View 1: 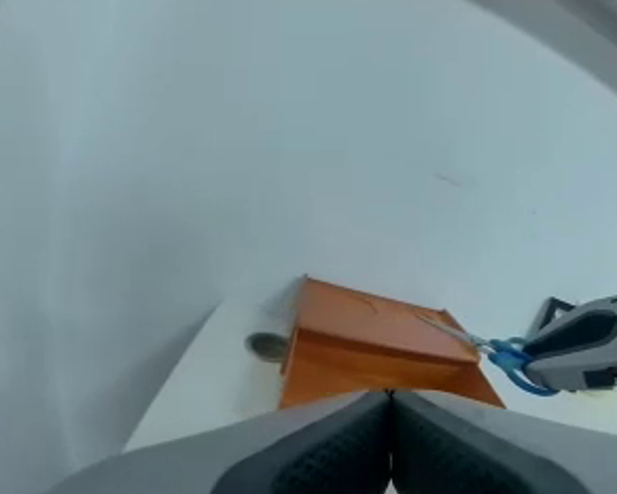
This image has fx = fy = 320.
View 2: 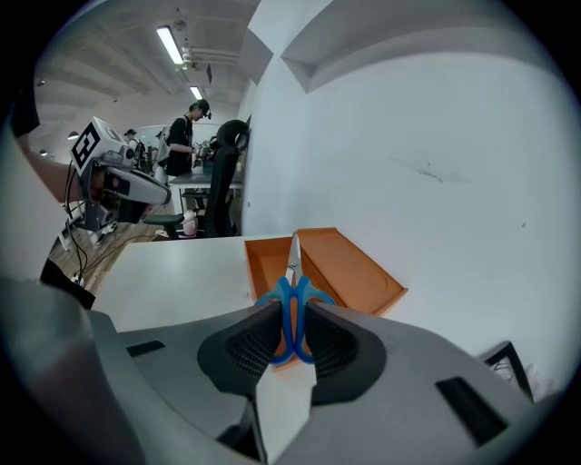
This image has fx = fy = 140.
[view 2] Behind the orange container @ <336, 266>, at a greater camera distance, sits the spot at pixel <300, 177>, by 357 millimetres.
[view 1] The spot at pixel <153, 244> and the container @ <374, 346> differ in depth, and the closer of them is the container @ <374, 346>.
